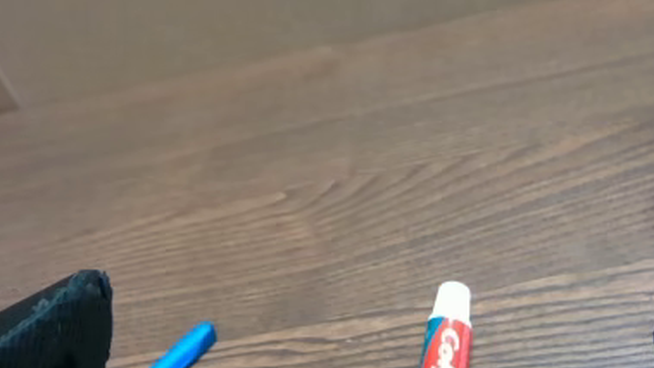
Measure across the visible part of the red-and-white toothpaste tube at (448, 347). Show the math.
True size ~ 2.1 cm
Edges: (424, 345), (471, 350)
Size in pixels = sqrt((471 - 424)**2 + (350 - 345)**2) = 47 px
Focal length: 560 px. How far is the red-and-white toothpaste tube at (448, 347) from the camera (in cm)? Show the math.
Depth = focal length * true size / size in pixels = 560 * 2.1 / 47 = 25.0 cm
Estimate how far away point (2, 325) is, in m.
0.071
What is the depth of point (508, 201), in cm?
35.3
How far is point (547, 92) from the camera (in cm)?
45.0
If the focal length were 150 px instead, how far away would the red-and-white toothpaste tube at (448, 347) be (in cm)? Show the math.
Depth = focal length * true size / size in pixels = 150 * 2.1 / 47 = 6.7 cm
